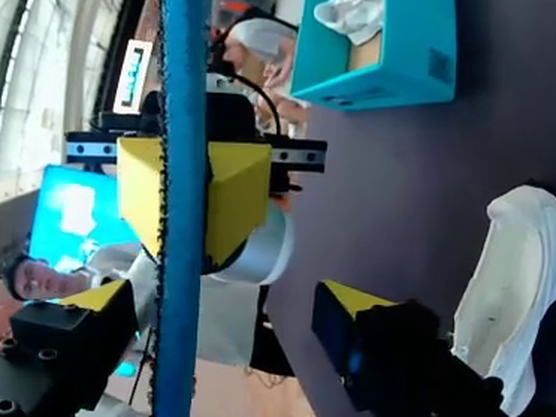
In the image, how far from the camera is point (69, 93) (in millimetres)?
4957

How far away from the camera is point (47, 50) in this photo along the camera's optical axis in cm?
426.2

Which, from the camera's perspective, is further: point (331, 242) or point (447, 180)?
point (331, 242)

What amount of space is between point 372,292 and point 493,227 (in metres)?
0.321

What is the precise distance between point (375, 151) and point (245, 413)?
3.168 metres

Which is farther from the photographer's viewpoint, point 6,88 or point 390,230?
point 6,88

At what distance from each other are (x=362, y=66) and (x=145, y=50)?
6771mm

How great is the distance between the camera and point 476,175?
34.7 cm

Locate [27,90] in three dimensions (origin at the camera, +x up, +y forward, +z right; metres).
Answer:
(2.118, 4.197, -4.634)

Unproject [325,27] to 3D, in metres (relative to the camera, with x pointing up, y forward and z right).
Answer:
(0.419, 0.652, 0.126)

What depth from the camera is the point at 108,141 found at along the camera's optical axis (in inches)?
5.34

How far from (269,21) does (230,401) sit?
11.291ft

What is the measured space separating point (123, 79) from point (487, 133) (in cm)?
714.5

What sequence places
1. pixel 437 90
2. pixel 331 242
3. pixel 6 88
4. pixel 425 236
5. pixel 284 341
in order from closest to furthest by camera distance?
pixel 437 90, pixel 425 236, pixel 331 242, pixel 284 341, pixel 6 88

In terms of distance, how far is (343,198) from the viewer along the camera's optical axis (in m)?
0.679

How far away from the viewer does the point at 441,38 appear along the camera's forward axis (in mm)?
354

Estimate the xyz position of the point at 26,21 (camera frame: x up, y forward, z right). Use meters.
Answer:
(3.308, 3.549, -4.462)

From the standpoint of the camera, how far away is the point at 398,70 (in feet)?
1.134

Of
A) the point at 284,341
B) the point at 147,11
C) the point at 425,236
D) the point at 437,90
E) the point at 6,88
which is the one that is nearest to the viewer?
the point at 437,90

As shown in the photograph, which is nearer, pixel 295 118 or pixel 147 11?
pixel 295 118

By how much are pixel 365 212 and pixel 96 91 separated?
7069mm

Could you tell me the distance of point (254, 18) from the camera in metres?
1.706

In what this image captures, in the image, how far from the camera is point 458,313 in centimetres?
23.6
